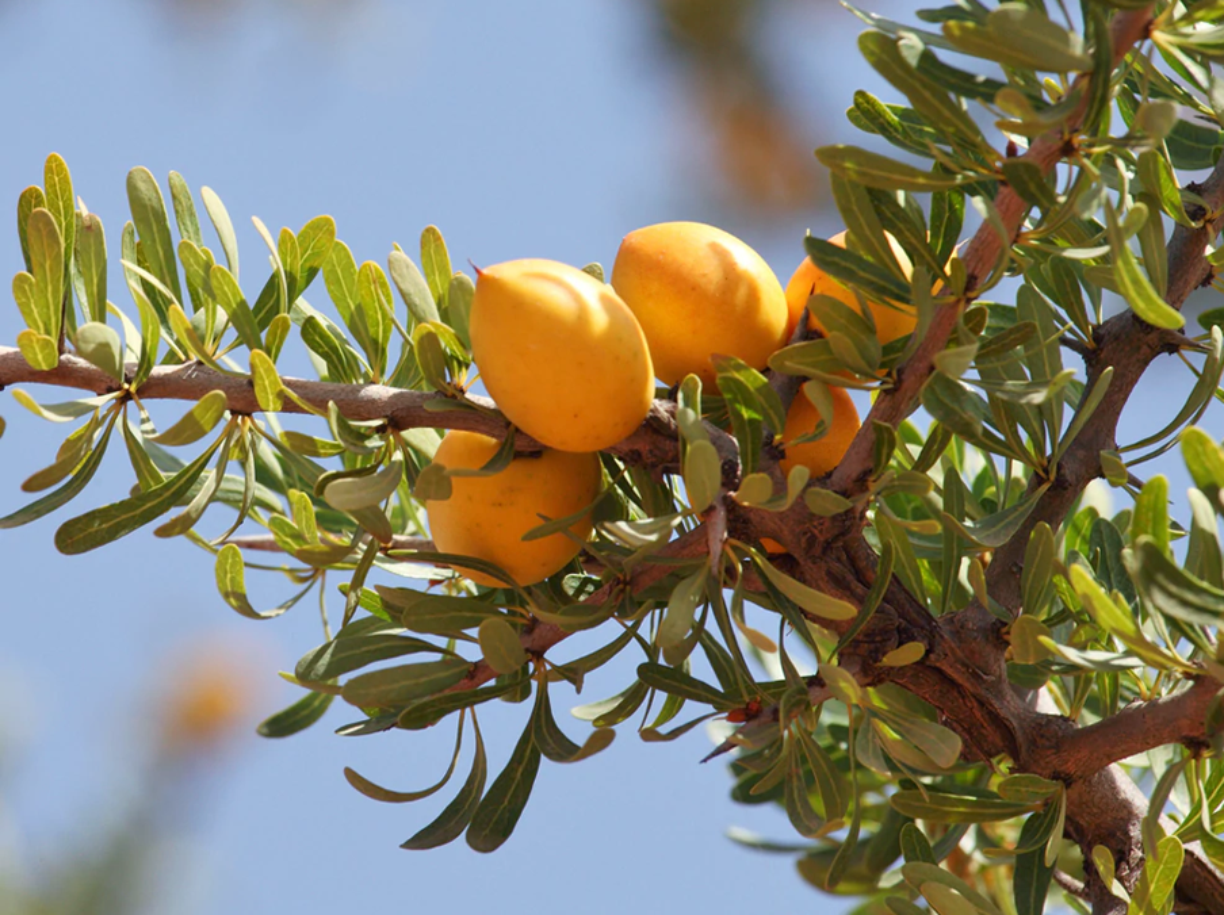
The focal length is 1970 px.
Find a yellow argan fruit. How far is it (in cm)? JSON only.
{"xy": [561, 353], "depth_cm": 26.0}
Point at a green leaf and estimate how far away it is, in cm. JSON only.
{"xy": [129, 510], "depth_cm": 27.7}
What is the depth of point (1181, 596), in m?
0.24
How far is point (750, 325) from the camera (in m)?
0.28
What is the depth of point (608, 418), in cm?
26.3
